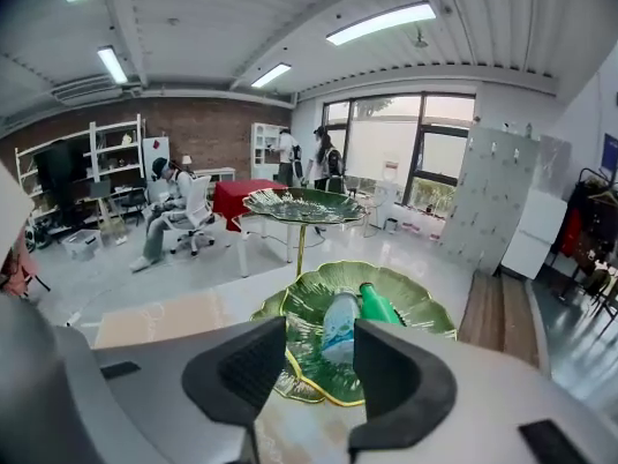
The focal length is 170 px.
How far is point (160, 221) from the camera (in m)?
1.513
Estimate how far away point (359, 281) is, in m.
0.249
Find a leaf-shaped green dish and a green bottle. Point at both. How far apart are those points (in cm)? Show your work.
Leaf-shaped green dish: pixel (295, 206), depth ≈ 27.1 cm
Green bottle: pixel (377, 308), depth ≈ 18.0 cm
Difference in the image plane ≈ 16.4 cm
Depth difference = 27.1 − 18.0 = 9.1 cm
Straight-line distance = √(difference in the image plane² + depth difference²) = √(16.4² + 9.1²) = 18.8 cm
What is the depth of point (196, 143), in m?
3.414
